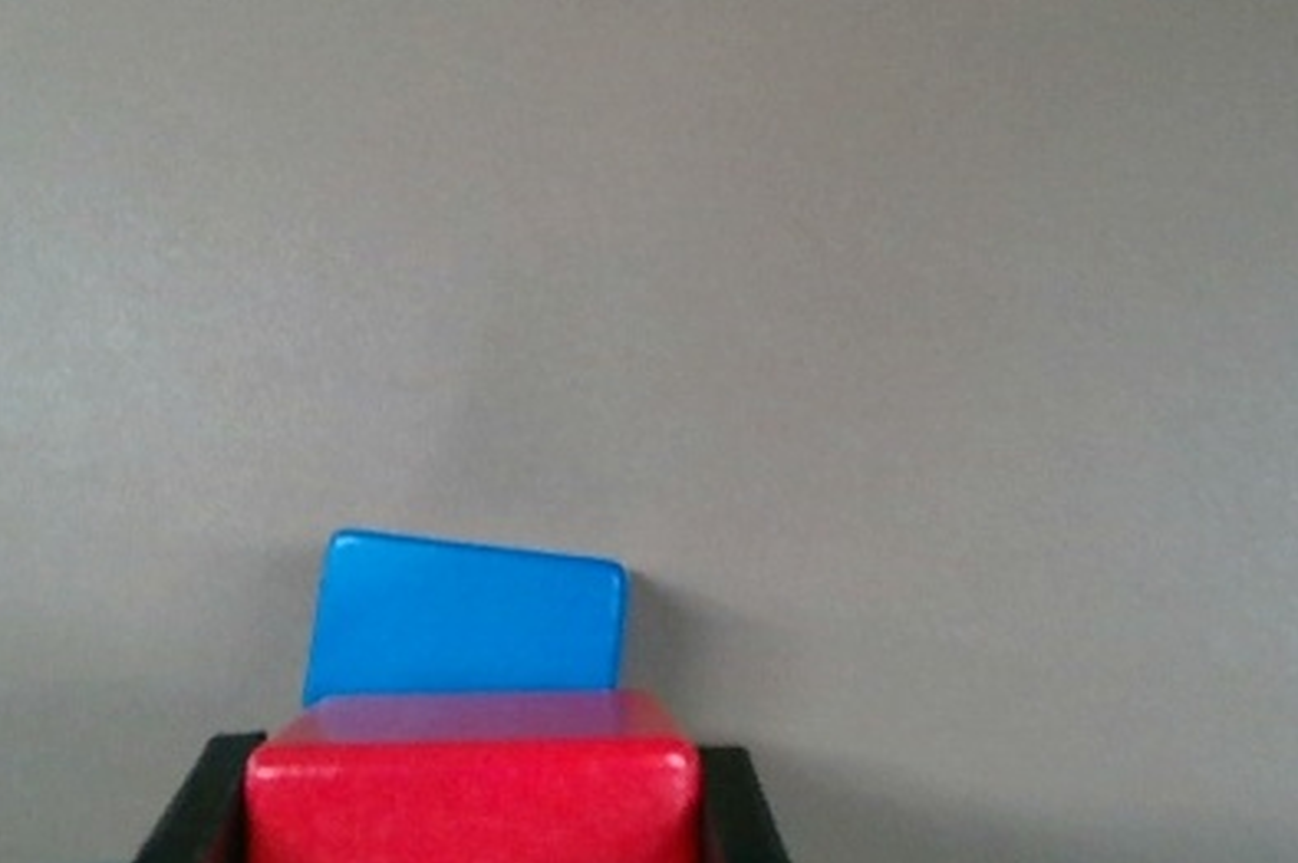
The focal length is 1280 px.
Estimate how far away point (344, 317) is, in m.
0.265
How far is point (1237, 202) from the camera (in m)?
0.255
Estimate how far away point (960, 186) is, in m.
0.260
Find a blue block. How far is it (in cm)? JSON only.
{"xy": [416, 611], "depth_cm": 19.9}
